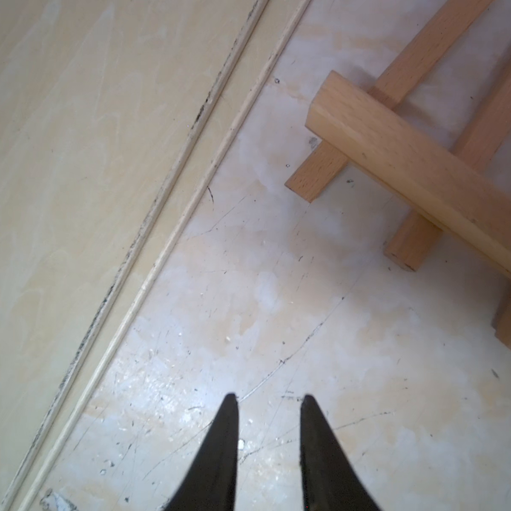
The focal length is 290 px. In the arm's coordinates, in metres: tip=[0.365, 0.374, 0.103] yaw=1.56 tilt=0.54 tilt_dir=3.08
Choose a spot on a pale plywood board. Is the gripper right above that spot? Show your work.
Pale plywood board: at (26, 116)
Going straight down, the gripper lands at: (260, 346)
Error right in the image ~ -0.144 m
Error up in the image ~ 0.133 m
Image right, in the arm's axes = (cos(yaw), sin(yaw)) = (cos(1.56), sin(1.56)) = (0.011, 1.000)
Image up, in the arm's axes = (-sin(yaw), cos(yaw)) = (-1.000, 0.011)
Move = error right * image right + error up * image up = -0.144 * (0.011, 1.000) + 0.133 * (-1.000, 0.011) = (-0.135, -0.143) m
Target = tip + move = (0.365, 0.374) + (-0.135, -0.143) = (0.230, 0.231) m
Length of the move = sqrt((-0.135)**2 + (-0.143)**2) = 0.197 m
Lined up (within 0.02 m)? 0.197 >= 0.02, so no
